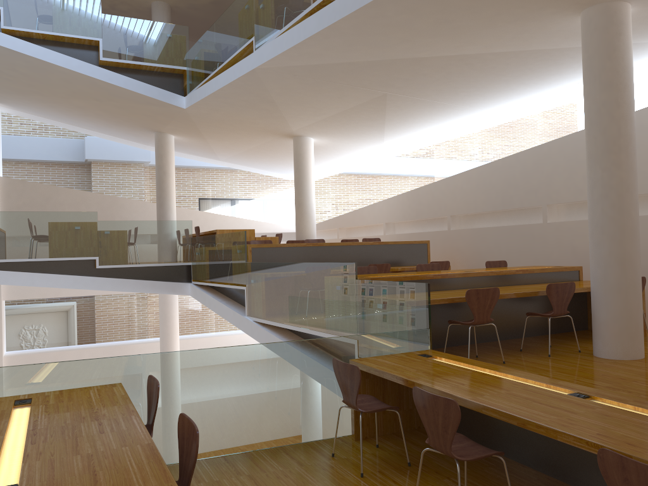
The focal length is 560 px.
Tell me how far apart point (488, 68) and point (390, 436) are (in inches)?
196

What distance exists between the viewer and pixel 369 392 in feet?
14.1

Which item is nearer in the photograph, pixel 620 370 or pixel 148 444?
pixel 148 444

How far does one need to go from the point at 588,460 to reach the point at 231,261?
610 centimetres

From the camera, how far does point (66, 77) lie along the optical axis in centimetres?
992

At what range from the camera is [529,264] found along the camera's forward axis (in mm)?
8454

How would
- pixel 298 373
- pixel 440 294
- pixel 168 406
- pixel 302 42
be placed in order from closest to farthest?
pixel 168 406
pixel 298 373
pixel 440 294
pixel 302 42

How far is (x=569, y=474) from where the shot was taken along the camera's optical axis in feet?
11.0

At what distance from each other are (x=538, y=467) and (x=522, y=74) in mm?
5409

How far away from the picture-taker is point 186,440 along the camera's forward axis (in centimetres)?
254

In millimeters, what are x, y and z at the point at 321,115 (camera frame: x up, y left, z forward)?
(2235, 39, 9835)

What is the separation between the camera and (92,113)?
39.6 ft

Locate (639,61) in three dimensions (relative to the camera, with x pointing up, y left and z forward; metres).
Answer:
(2.19, -3.81, 6.78)

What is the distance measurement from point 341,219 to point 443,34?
8105 millimetres

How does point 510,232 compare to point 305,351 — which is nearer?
point 305,351

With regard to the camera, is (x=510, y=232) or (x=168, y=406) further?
(x=510, y=232)

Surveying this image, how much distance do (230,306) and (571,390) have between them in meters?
6.13

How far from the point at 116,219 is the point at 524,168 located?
9819mm

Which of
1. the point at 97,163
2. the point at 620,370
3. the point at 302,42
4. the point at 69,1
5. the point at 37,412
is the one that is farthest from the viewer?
the point at 97,163

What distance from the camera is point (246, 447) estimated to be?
13.3 ft

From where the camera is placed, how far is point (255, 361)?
409 centimetres

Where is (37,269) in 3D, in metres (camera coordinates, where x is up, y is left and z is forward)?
(-0.44, 4.79, 9.39)

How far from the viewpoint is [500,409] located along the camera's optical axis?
9.33 ft
